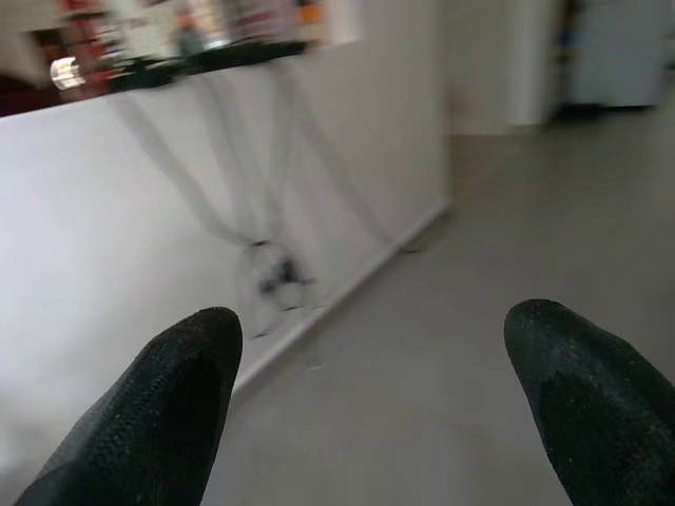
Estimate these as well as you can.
Let me know the depth of the point at (236, 98). Report lengths in centimeters.
=> Roughly 92.7 cm from the viewpoint.
depth from camera for the point at (116, 428)
Report lengths in centimeters.
=> 5.9 cm.
Let me check the distance from the point at (132, 432) to the point at (560, 364). Report lengths in centimeters.
=> Around 7.1 cm, point to point.
What's the 3D distance the point at (564, 375) to the point at (135, 82)? Report lengths in centimeters.
=> roughly 89.2 cm
what depth is the point at (560, 364) at
Report lengths in centimeters.
=> It's 7.7 cm away.
Work out how far the point at (135, 82) is from the camera's viewpoint. Report lengths in centimeters.
=> About 79.3 cm from the camera.
